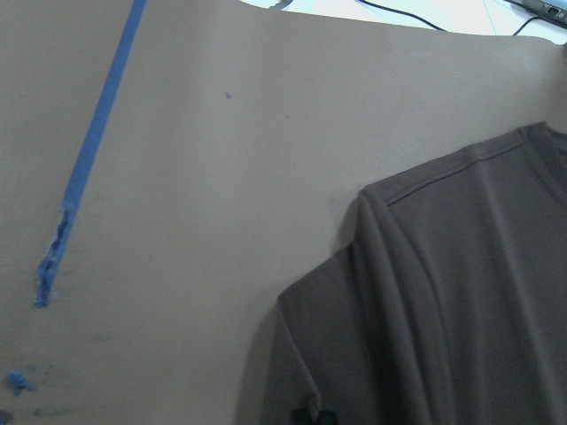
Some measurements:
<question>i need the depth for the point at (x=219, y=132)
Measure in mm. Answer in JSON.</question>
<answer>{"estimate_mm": 271}</answer>
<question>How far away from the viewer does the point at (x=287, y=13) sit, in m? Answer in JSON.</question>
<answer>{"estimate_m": 0.340}</answer>
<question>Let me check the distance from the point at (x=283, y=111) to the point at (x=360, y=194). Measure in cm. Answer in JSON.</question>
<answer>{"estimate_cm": 8.1}</answer>
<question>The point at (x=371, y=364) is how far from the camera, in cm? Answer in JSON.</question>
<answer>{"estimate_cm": 20.5}</answer>
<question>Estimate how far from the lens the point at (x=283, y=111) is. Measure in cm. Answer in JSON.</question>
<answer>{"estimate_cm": 28.7}</answer>
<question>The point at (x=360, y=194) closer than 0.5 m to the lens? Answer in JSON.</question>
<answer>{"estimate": true}</answer>
